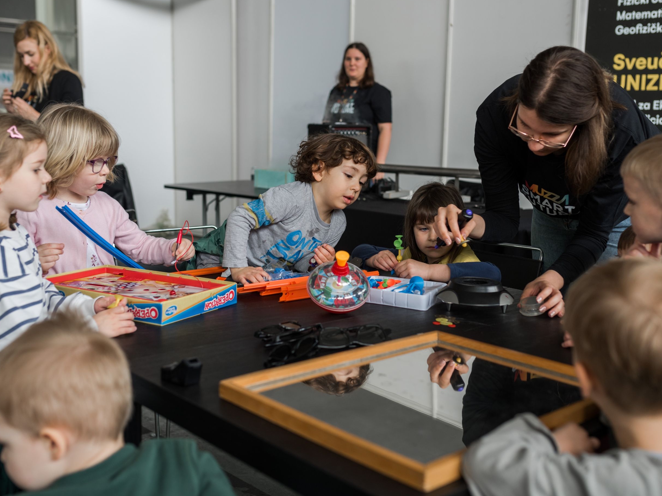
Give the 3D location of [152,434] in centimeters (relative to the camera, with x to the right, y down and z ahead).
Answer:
(-64, 67, 237)

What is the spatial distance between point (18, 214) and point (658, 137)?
1.72 meters

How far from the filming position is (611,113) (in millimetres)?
1739

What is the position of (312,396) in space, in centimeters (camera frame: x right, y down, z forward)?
(-3, 22, 99)

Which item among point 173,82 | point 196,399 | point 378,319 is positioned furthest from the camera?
point 173,82

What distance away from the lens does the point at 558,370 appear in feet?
3.70

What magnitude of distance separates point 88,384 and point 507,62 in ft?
14.0

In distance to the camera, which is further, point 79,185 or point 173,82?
point 173,82

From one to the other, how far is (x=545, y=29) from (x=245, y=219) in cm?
305

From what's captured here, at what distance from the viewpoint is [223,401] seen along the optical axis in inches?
38.8

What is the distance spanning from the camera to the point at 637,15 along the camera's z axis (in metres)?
3.88

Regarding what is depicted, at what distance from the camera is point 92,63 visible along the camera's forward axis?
22.0 feet

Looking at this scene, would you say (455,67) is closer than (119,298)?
No

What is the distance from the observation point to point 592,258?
5.92 ft

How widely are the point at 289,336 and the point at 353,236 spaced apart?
2417 millimetres

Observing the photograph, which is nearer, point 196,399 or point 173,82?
point 196,399

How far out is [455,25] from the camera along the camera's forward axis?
4.83 m

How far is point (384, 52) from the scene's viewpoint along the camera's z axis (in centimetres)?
540

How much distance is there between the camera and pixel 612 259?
2.95ft

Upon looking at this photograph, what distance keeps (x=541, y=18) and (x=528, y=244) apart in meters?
2.04

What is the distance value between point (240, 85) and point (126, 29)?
1.46 m

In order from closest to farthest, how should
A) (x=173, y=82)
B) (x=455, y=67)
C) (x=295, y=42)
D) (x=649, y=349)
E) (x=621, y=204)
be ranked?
(x=649, y=349)
(x=621, y=204)
(x=455, y=67)
(x=295, y=42)
(x=173, y=82)

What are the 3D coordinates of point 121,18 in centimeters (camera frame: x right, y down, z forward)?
(-221, -242, 693)
